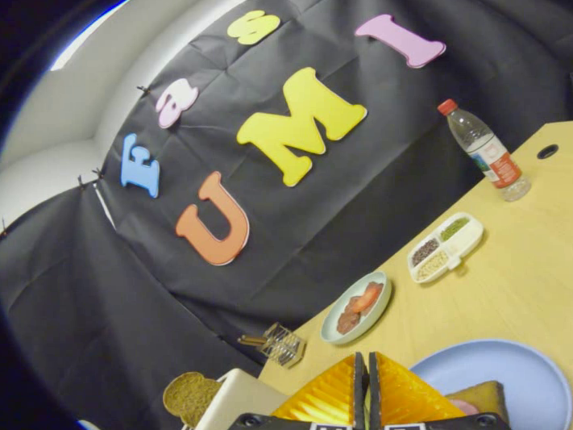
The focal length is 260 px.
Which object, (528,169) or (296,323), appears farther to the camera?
(296,323)

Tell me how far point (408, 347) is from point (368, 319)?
4.69 inches

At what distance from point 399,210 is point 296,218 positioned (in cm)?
32.1

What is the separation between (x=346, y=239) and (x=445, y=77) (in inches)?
27.10

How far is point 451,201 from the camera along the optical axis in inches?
26.04

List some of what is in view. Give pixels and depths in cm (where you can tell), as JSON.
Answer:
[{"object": "water bottle", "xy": [486, 150]}, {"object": "blue plate", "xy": [539, 382]}, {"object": "white toaster", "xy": [219, 419]}, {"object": "small clear rack", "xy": [280, 344]}, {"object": "wooden table", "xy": [562, 250], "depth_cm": 17.0}, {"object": "brown bread slice", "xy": [486, 397]}]

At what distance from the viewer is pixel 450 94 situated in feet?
1.986

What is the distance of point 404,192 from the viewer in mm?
704

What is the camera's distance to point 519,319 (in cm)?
16.6

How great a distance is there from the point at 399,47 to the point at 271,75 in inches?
17.63

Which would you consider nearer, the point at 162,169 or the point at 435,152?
the point at 435,152

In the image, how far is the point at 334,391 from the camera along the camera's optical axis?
87 mm

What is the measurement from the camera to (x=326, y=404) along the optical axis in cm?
7.8

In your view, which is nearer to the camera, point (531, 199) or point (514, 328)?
point (514, 328)

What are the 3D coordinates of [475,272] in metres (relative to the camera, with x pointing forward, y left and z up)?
(0.299, -0.274, -0.096)

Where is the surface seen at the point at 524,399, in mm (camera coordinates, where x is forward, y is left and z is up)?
(80, -163, -167)

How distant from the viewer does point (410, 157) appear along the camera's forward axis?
684mm

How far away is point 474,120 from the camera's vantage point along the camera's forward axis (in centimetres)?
32.3
